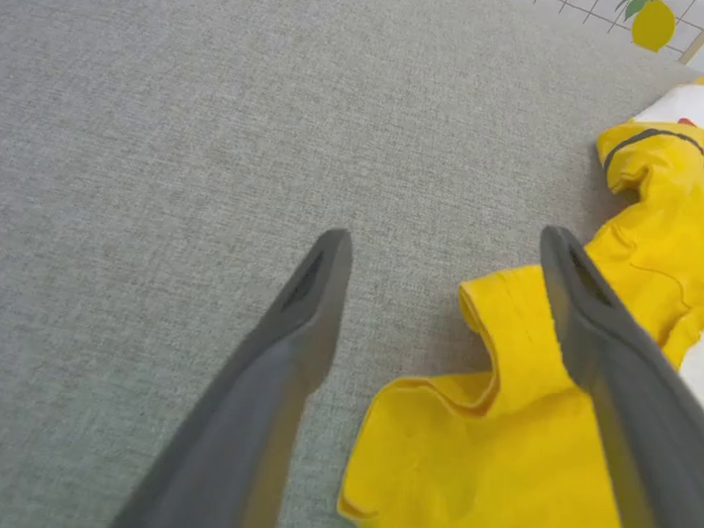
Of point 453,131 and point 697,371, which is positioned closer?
point 697,371

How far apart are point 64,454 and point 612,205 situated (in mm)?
209

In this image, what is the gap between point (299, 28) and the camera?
22.5cm

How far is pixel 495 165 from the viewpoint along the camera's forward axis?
0.198m

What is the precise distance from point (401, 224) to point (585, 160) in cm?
10.6

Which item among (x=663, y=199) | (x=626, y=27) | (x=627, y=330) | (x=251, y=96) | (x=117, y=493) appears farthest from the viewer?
(x=626, y=27)

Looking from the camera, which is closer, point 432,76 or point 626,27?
point 432,76

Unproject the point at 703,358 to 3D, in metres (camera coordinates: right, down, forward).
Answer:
(0.117, 0.032, 0.148)

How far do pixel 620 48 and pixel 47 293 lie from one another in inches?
14.32

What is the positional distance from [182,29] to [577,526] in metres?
0.233

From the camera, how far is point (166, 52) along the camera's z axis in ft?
0.654

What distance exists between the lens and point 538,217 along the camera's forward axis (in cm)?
18.7

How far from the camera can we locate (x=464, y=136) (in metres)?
0.205

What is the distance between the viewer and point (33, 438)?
0.129 metres

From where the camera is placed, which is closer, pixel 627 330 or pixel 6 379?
pixel 627 330

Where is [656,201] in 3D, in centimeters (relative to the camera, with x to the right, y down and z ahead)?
(11.5, -2.3, 16.6)

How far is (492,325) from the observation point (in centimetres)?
12.9

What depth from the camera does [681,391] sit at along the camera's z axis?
0.062 metres

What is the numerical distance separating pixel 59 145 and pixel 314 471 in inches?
5.19

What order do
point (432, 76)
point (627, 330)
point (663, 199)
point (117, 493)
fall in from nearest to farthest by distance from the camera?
1. point (627, 330)
2. point (117, 493)
3. point (663, 199)
4. point (432, 76)

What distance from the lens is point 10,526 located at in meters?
0.120

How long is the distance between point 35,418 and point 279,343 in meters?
0.086

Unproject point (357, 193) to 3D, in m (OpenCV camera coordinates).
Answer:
(0.002, -0.026, 0.178)
